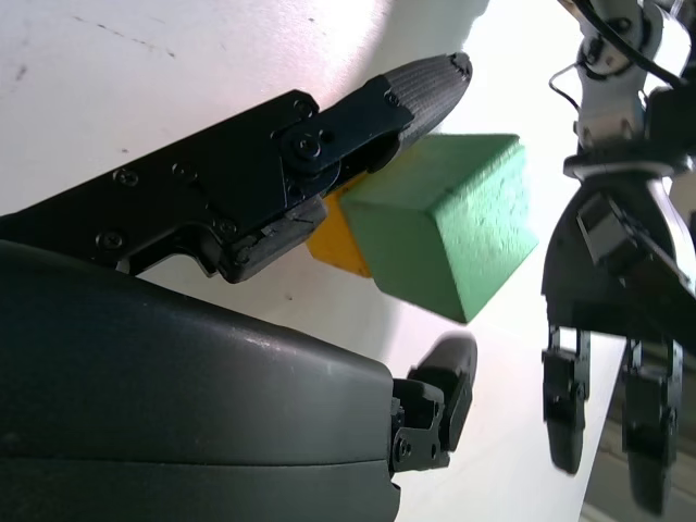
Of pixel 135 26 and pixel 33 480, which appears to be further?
pixel 135 26

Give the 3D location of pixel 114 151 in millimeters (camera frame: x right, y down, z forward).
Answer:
(-111, -50, 194)

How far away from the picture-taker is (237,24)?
0.705 feet

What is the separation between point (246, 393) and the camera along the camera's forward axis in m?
0.065

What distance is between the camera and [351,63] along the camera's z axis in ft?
0.849

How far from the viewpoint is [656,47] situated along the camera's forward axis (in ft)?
0.754

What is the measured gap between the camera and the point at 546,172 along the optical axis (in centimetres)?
40.8

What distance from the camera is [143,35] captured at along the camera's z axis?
0.191 m

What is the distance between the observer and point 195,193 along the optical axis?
0.254ft

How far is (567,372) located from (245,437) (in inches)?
11.54

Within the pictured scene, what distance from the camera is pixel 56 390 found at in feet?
0.160

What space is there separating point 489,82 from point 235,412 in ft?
1.116

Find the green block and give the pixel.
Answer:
(447, 224)

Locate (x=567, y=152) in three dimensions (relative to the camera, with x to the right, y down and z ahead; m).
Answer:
(0.211, -0.110, 0.427)

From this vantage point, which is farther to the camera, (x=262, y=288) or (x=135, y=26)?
(x=262, y=288)

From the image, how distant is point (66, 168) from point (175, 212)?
0.482 feet

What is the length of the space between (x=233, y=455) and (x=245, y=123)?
60 millimetres

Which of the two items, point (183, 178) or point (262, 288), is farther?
point (262, 288)
